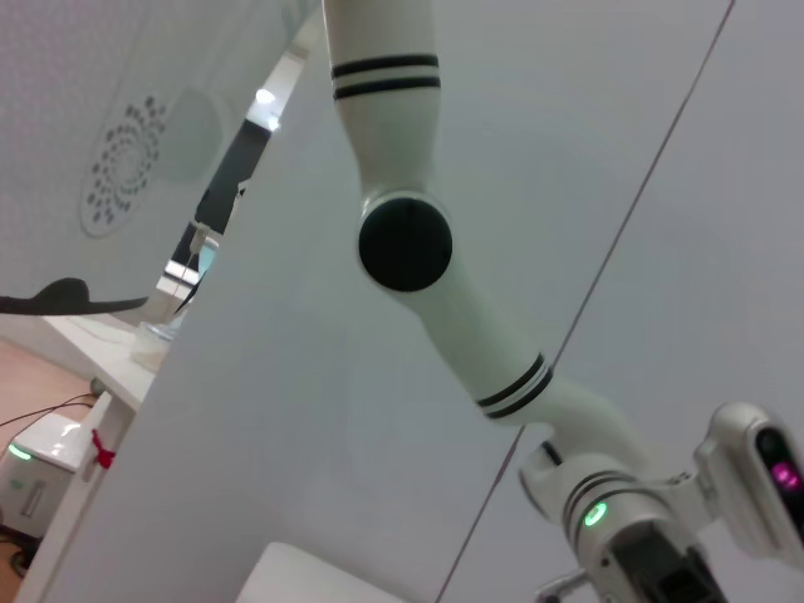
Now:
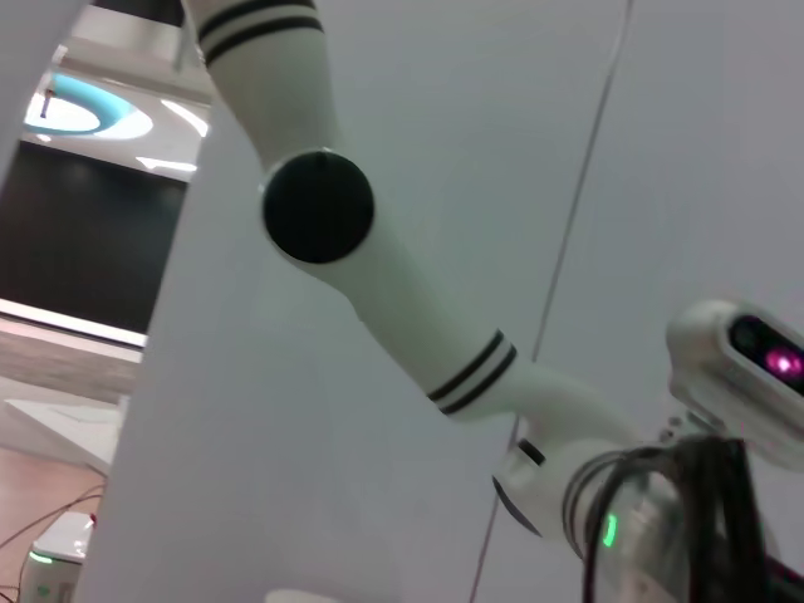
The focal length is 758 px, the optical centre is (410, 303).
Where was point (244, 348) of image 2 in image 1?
[280, 314]
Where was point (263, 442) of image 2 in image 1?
[280, 402]
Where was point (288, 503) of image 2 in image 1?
[292, 461]
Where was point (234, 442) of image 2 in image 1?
[254, 397]
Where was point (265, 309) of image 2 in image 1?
[307, 282]
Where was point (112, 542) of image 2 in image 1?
[127, 464]
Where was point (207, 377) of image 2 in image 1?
[242, 333]
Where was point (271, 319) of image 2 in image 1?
[311, 293]
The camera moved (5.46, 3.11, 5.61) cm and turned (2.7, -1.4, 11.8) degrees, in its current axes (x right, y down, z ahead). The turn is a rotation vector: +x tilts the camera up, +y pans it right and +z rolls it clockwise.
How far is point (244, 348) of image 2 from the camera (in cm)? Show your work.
Same point in image 1: (280, 314)
Lens distortion: small
With the camera's turn undone = (280, 314) rotated by (-2.7, 1.4, -11.8) degrees = (307, 374)
Shift in x = 307 - 244 = 63 px
Pixels from centre = 307 - 410 = -103 px
Depth = (focal length × move right - pixels from centre × move ahead) / shift = (758 × 5.46 - (-103) × 5.61) / 63 = (4138.68 - (-577.83)) / 63 = 4716.51 / 63 = 74.9 cm
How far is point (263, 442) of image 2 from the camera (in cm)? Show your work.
Same point in image 1: (280, 402)
Lens distortion: small
With the camera's turn undone = (280, 402) rotated by (-2.7, 1.4, -11.8) degrees = (325, 461)
Shift in x = 325 - 263 = 62 px
Pixels from centre = 325 - 410 = -85 px
Depth = (focal length × move right - pixels from centre × move ahead) / shift = (758 × 5.46 - (-85) × 5.61) / 62 = (4138.68 - (-476.85)) / 62 = 4615.53 / 62 = 74.4 cm
